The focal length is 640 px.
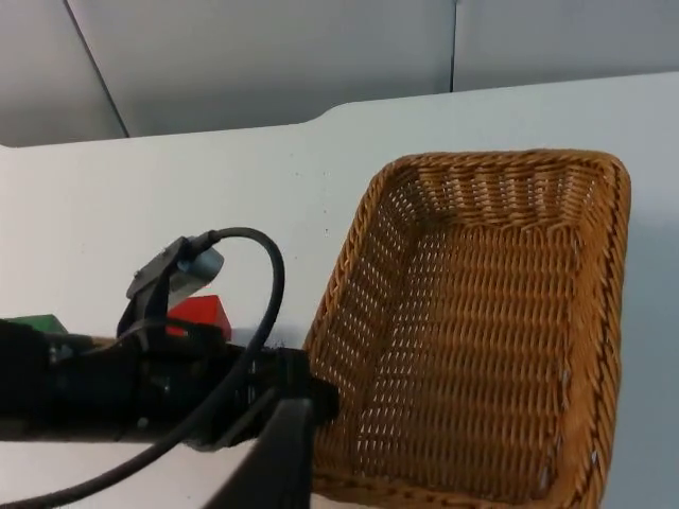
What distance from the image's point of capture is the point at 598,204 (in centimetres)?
50.0

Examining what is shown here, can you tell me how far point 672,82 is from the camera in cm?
70.1

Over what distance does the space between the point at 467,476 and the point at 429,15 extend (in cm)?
48.8

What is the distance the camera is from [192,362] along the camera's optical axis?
1.147ft

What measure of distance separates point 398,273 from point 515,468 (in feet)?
0.64

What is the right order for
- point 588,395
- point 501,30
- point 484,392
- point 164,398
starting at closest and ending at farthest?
point 164,398 → point 588,395 → point 484,392 → point 501,30

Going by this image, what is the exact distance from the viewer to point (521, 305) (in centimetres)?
52.4

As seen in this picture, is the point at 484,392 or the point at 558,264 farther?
the point at 558,264

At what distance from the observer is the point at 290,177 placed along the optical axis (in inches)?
26.50

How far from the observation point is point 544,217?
0.56 meters

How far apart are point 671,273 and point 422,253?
8.13 inches

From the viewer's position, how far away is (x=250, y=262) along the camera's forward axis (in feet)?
1.99

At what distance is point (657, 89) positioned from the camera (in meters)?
0.70

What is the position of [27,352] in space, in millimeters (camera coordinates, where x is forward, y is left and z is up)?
(300, 143, -37)

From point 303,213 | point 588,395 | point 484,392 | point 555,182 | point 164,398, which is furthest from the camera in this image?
point 303,213

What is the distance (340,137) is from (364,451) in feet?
1.20

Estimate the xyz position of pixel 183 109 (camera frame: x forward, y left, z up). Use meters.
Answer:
(0.795, 0.190, 0.200)

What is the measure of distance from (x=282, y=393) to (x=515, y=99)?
1.618 ft

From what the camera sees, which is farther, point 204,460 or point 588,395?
point 204,460

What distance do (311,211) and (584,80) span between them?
370mm

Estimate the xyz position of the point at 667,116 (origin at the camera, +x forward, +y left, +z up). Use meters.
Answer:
(0.669, -0.337, 0.161)

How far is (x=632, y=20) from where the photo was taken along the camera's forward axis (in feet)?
2.31

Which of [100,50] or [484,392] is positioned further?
[100,50]
